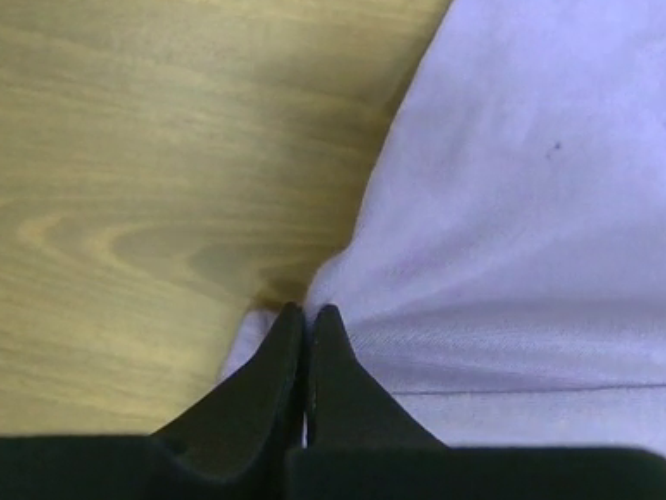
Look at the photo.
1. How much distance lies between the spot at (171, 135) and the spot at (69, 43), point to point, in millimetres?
Close to 41 mm.
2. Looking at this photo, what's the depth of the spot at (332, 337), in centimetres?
It's roughly 11.9 cm from the lens.
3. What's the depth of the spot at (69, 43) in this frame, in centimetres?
Looks like 20.6 cm.
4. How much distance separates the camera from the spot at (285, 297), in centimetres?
Its depth is about 22.6 cm.
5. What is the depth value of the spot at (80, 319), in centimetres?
I'd estimate 22.5 cm.
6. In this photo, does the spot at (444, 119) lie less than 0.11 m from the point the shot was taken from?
no
